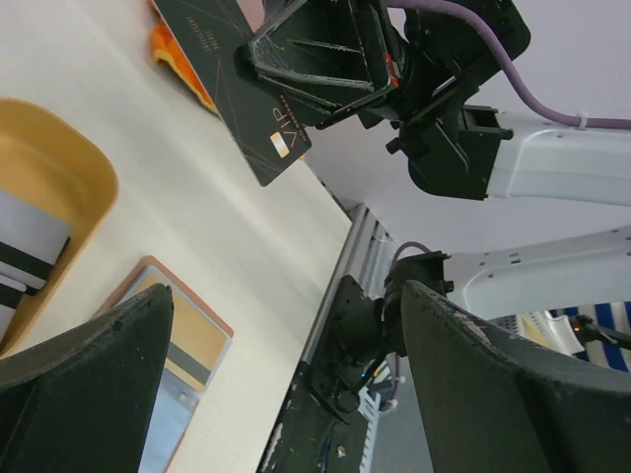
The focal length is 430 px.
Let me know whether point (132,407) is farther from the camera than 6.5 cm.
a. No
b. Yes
b.
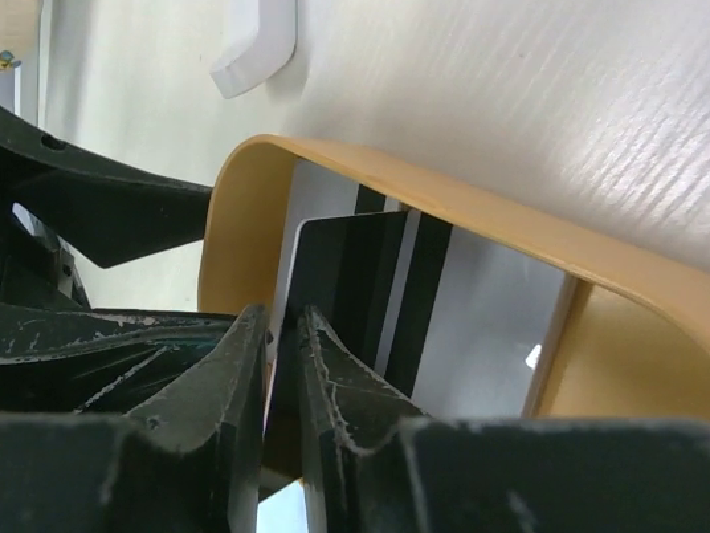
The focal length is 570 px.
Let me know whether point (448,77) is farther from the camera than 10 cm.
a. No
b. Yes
b.
